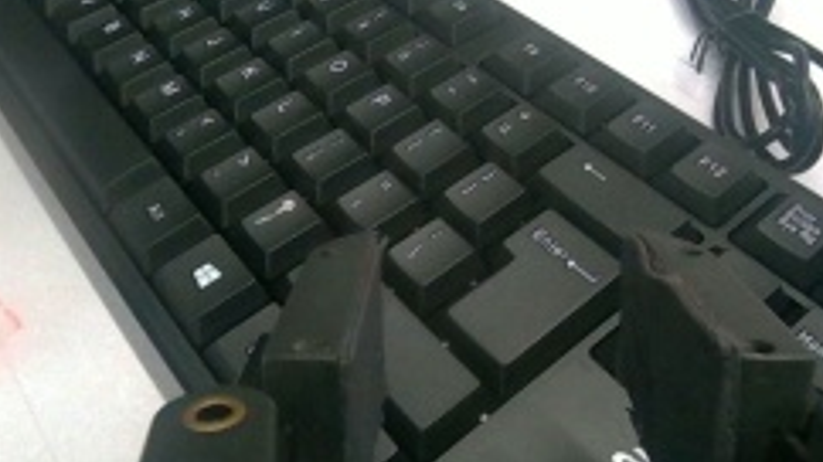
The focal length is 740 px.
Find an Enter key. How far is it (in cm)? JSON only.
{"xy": [545, 300], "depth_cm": 14.2}
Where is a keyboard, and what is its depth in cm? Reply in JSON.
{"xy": [266, 86], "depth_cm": 18.9}
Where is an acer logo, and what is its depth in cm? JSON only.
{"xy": [620, 460], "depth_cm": 12.6}
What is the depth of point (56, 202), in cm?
19.5
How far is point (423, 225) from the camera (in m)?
0.160
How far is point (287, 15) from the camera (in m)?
0.207
